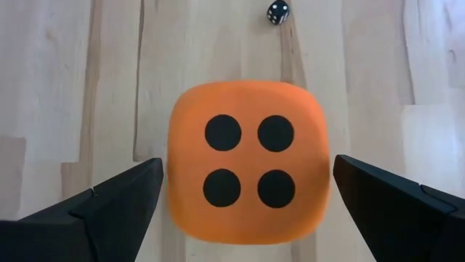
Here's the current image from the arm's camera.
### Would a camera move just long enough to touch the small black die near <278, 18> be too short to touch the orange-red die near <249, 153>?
no

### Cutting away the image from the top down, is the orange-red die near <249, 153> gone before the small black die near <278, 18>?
no

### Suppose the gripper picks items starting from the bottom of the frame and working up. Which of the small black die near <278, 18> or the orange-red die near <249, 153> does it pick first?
the orange-red die

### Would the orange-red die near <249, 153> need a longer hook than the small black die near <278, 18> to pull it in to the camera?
no

